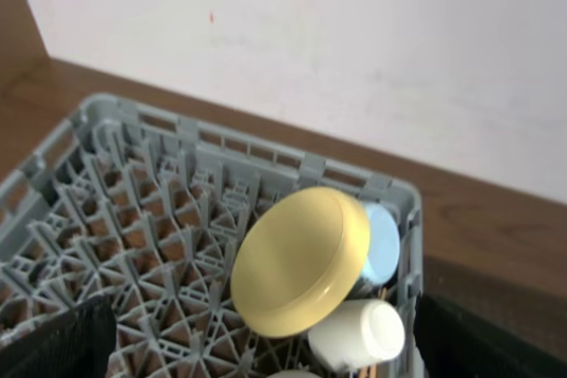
To fit around the yellow plate near (302, 254), the fingers should spread 169 millimetres.
Relative to the camera, the cup near (356, 338) sits at a depth of 341 millimetres.
The yellow plate near (302, 254) sits 354 millimetres from the camera.
